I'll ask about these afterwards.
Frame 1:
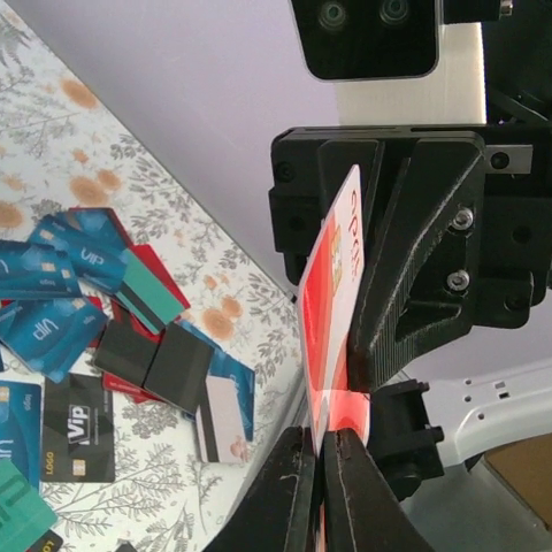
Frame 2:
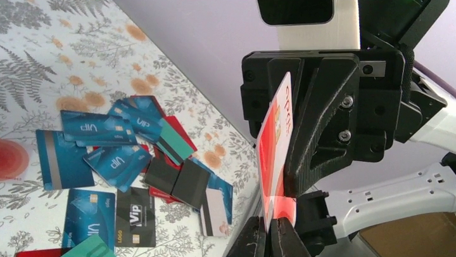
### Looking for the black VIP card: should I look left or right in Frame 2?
left

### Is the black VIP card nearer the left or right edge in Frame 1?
left

